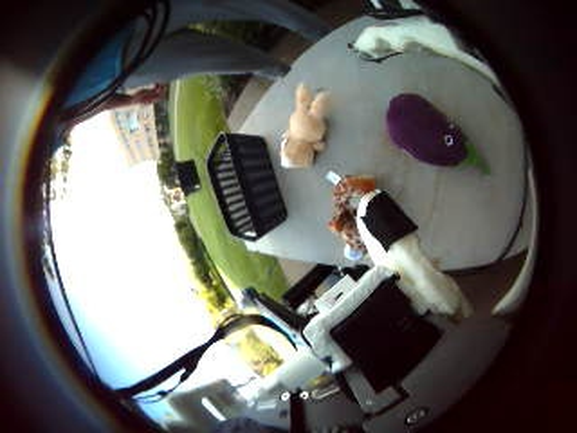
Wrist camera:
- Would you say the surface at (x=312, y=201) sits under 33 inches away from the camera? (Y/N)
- Y
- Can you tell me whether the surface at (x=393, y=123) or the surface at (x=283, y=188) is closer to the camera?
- the surface at (x=393, y=123)
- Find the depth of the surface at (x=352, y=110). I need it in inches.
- 8.6 inches
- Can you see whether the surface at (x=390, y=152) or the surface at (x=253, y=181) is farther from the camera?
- the surface at (x=253, y=181)
